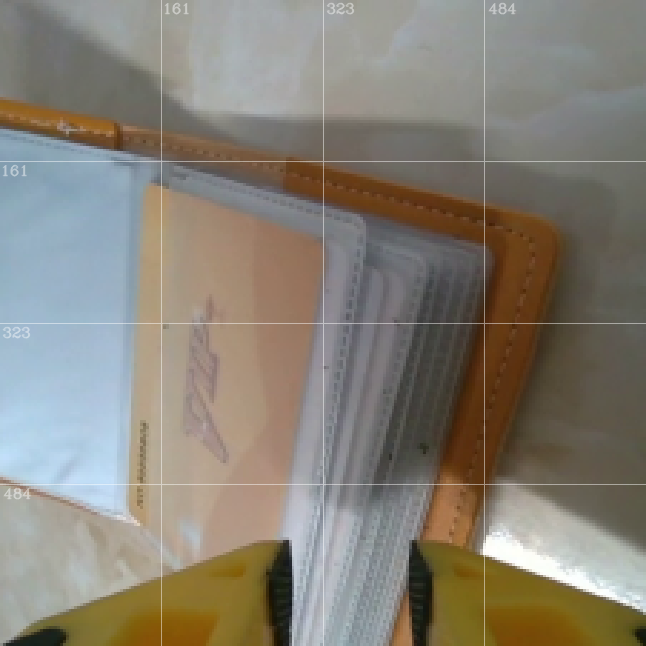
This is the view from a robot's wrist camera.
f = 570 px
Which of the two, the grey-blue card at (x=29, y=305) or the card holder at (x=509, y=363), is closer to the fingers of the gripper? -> It's the card holder that's closer.
